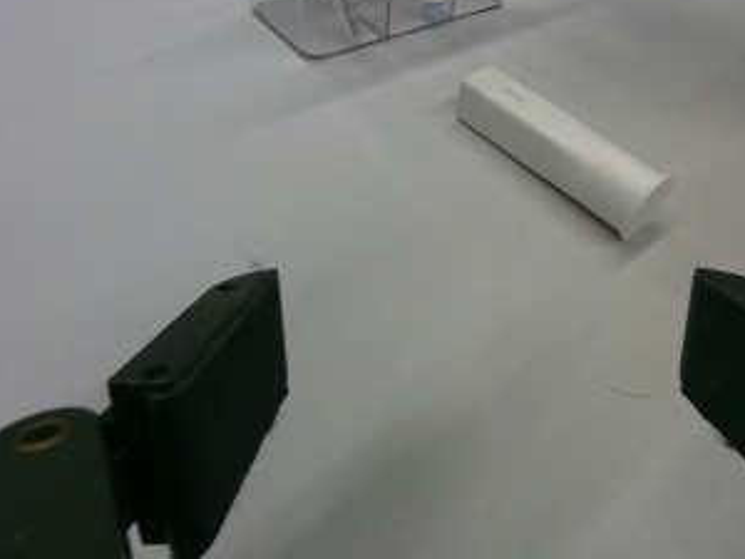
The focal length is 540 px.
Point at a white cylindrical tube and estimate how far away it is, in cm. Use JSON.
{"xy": [612, 182], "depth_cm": 18.7}
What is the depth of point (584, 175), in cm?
19.2
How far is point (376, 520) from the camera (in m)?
0.127
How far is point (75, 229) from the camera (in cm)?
17.0
